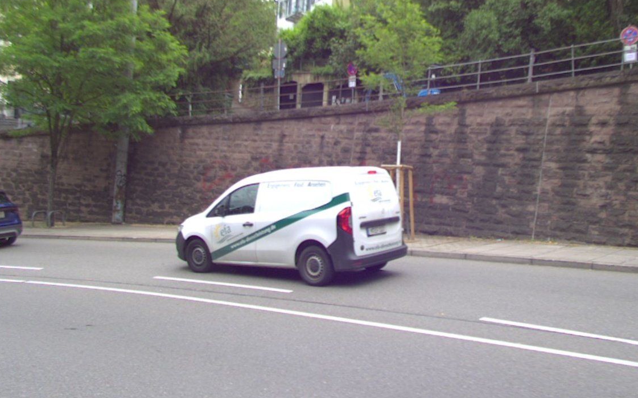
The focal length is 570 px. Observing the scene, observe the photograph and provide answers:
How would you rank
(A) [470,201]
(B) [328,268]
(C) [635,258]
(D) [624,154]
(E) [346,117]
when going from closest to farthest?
1. (B) [328,268]
2. (C) [635,258]
3. (D) [624,154]
4. (A) [470,201]
5. (E) [346,117]

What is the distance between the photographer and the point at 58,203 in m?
22.1

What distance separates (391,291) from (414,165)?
27.9 ft

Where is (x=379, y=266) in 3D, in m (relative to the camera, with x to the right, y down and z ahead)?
(0.87, 0.95, 8.09)

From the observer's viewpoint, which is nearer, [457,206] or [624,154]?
[624,154]

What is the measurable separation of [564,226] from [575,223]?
0.27 meters

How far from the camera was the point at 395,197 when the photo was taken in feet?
28.4

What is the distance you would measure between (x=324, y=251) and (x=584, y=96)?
8606 mm

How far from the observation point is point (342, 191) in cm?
844

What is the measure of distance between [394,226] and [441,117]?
7.99 meters

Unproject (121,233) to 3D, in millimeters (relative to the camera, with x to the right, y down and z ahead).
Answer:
(-5849, 1016, 17417)

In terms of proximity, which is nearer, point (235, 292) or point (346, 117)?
point (235, 292)

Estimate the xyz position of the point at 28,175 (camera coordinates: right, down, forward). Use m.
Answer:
(-11.05, -0.86, 22.65)

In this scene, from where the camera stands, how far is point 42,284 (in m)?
9.95

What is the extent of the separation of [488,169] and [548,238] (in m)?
2.38

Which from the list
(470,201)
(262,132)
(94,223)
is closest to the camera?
(470,201)

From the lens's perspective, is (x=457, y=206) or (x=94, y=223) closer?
(x=457, y=206)

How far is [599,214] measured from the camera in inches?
501

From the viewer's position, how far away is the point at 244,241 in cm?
963

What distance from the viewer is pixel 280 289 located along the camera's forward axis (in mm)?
8617

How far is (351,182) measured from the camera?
27.4ft

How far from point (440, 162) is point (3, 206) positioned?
1124cm

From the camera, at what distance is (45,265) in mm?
12027
